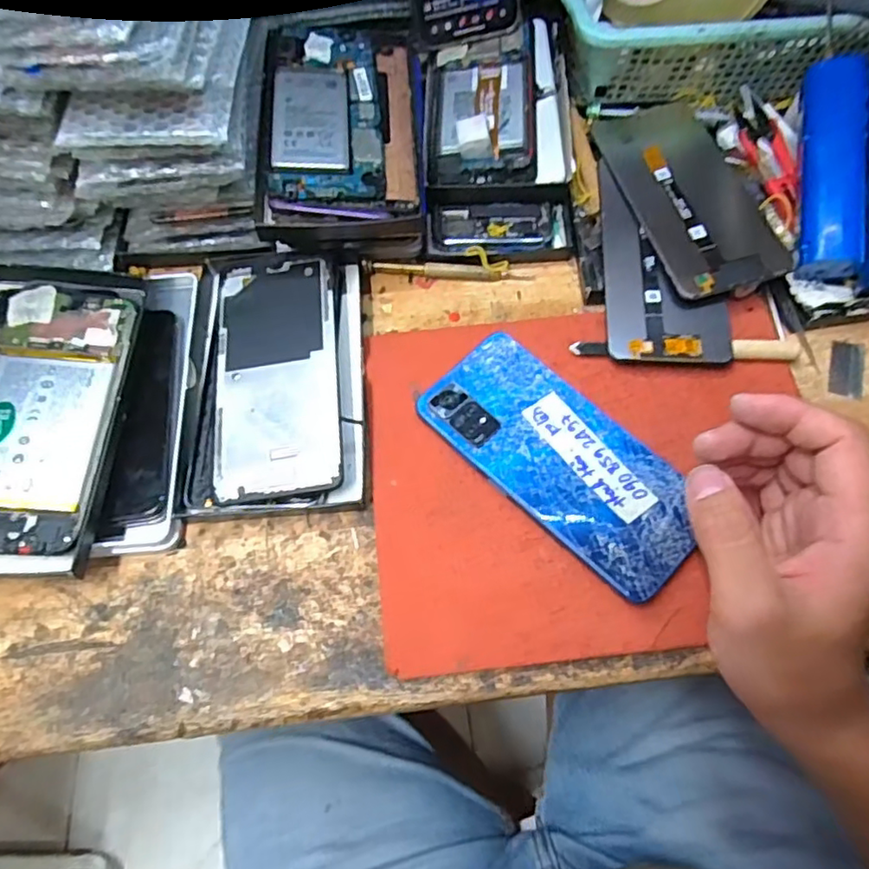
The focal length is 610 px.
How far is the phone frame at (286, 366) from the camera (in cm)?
36.7
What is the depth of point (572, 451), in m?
0.332
